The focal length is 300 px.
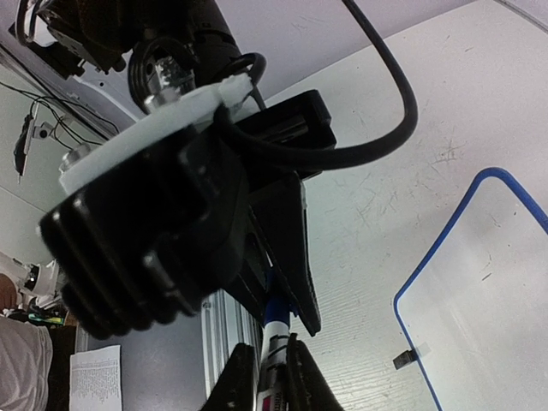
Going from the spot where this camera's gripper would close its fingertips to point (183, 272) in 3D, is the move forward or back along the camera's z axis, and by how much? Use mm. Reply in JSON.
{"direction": "back", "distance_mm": 54}

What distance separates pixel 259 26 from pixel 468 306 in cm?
59.5

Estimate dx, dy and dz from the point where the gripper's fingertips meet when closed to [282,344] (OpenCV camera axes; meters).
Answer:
(0.003, -0.001, 0.004)

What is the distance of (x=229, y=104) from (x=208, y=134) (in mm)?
13

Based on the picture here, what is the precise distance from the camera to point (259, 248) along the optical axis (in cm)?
13.5

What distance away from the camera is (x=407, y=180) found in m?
0.385

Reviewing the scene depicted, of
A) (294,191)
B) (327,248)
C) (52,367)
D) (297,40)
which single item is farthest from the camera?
(52,367)

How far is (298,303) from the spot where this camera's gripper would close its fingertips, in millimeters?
35

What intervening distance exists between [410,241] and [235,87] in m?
0.343

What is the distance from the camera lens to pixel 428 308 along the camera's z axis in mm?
237

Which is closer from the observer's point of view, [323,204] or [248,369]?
[248,369]

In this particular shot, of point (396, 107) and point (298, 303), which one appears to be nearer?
point (298, 303)

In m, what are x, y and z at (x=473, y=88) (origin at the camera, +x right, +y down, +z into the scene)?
(0.341, -0.195, 0.382)

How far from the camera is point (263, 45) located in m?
0.568

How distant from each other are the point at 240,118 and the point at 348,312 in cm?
30.8

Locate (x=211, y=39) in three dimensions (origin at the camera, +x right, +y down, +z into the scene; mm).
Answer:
(-27, -81, 127)

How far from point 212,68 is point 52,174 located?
5.301 feet

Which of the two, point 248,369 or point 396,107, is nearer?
point 248,369

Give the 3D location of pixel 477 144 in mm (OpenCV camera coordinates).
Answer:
(301, -88, 344)

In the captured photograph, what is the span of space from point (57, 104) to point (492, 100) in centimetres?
88.9

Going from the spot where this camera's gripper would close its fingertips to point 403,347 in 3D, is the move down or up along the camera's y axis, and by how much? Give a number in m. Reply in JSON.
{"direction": "down", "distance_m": 0.112}

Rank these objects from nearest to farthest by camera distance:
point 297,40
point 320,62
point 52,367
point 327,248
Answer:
point 327,248
point 297,40
point 320,62
point 52,367

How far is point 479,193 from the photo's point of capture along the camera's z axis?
0.165 meters

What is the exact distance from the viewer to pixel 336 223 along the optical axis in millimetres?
419

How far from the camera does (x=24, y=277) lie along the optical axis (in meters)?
0.729

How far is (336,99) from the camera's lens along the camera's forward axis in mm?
537

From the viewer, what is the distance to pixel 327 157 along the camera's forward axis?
0.072 meters
